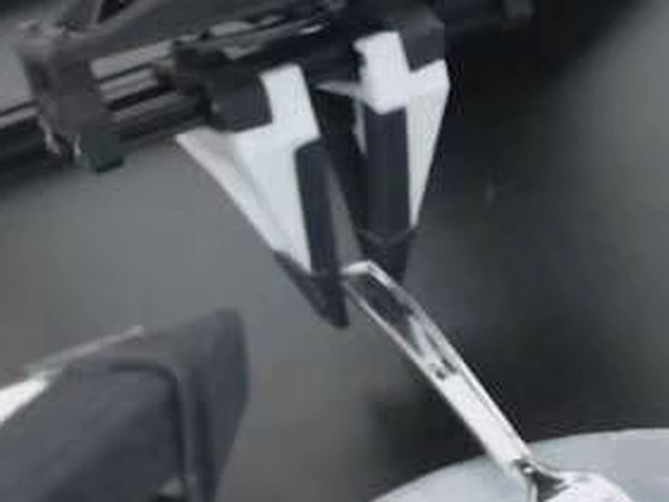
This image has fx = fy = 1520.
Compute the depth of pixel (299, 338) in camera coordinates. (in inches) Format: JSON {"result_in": 20.4}
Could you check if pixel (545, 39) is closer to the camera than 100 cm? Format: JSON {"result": true}
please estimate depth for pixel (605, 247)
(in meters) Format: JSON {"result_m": 0.498}
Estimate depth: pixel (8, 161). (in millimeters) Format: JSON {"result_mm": 683}
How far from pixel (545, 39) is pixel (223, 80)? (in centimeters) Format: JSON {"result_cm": 23.5}
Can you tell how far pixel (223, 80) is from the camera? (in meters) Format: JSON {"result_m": 0.409}
